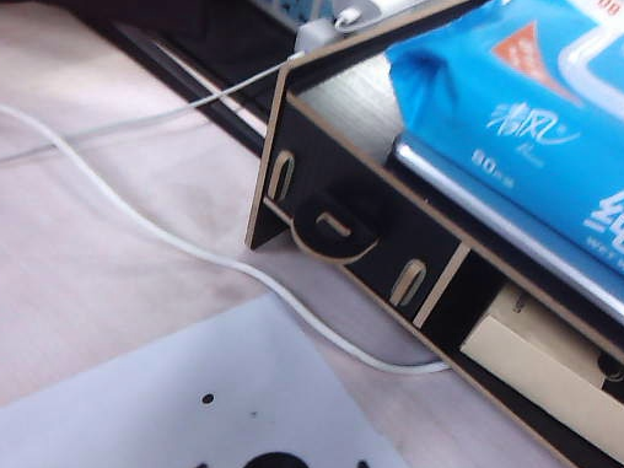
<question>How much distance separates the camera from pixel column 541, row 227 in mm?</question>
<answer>205</answer>
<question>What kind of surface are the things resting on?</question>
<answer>A pale, pinkish-white tabletop</answer>
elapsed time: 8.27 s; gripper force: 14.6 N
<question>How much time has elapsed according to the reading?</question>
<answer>The elapsed time is 8.27 s.</answer>
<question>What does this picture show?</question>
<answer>A blue pack of wipes and a slim tablet-like device rest on a black wooden organizer, with white cables and a white sheet with black markings nearby.</answer>
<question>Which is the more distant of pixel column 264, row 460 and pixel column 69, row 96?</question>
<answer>pixel column 69, row 96</answer>
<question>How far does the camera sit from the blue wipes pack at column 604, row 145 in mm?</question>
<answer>182</answer>
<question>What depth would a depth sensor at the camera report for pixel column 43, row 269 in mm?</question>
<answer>290</answer>
